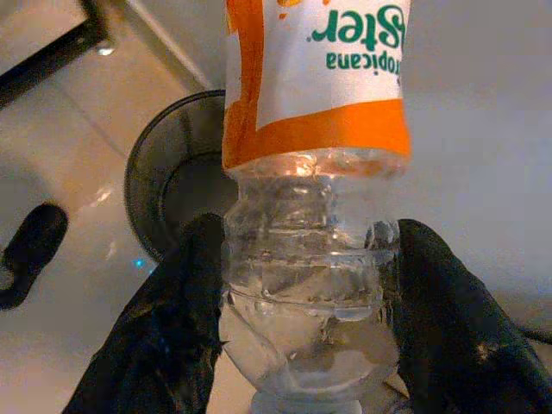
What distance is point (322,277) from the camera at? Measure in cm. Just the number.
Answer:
7.8
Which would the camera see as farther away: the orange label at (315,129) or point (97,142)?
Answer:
point (97,142)
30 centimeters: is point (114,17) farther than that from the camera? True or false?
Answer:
True.
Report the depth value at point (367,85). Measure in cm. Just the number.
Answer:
6.9
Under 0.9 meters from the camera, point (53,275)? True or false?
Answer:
True.
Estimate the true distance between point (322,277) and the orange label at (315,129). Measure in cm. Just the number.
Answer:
3.2
